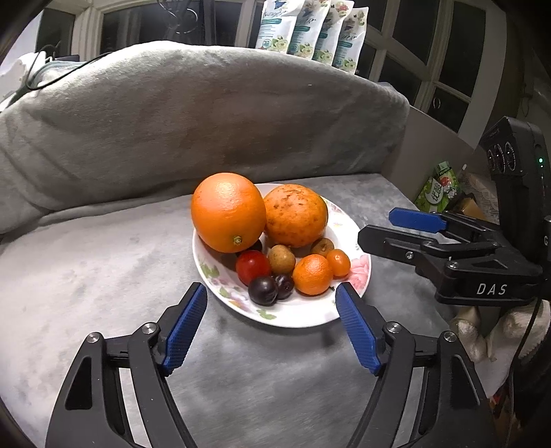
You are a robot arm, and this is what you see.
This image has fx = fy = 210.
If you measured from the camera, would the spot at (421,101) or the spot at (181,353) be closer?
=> the spot at (181,353)
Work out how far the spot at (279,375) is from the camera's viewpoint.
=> 13.6 cm
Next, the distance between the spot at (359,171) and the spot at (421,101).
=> 177.0 cm
